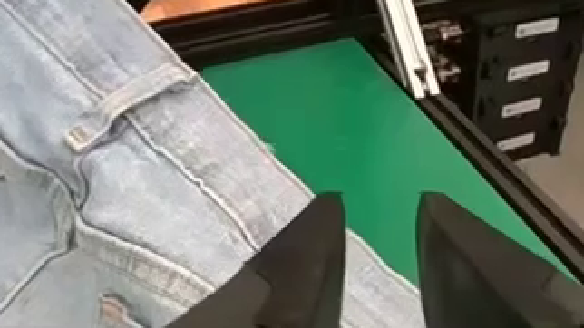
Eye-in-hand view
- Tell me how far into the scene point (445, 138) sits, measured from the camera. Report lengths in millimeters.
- ~372 mm
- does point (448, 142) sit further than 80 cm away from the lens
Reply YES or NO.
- NO
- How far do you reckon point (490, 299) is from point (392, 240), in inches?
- ~9.5 in
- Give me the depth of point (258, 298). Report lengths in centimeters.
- ~6.8 cm
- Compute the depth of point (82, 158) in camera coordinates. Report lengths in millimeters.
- ~275 mm
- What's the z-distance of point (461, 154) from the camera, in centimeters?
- ~36.0 cm
